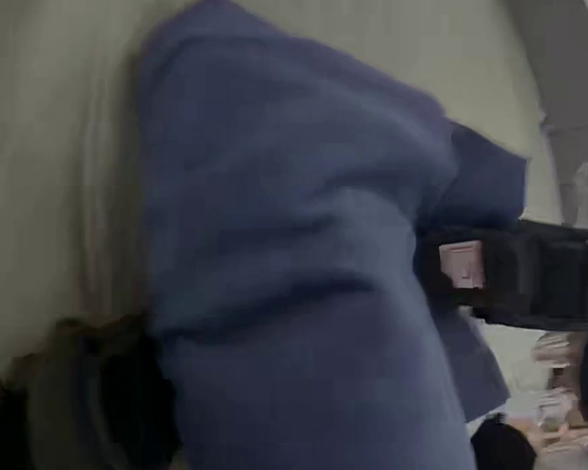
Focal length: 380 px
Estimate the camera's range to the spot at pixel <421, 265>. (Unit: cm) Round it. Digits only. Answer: 15
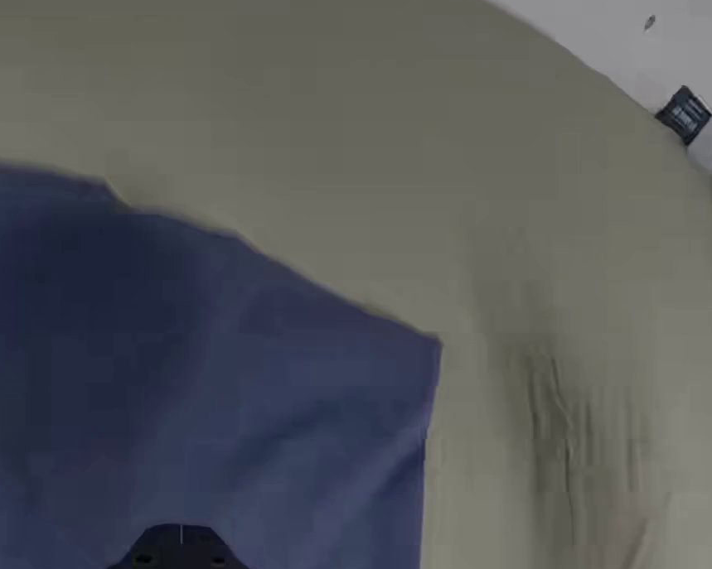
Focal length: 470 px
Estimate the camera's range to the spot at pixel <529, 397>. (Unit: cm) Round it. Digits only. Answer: 34
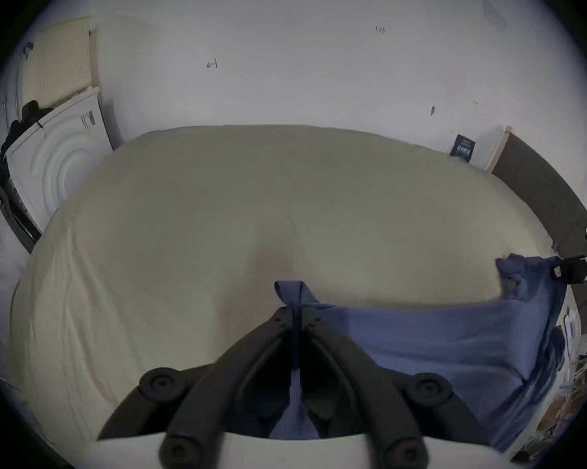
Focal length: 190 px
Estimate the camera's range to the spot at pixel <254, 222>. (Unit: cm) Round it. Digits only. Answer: 29
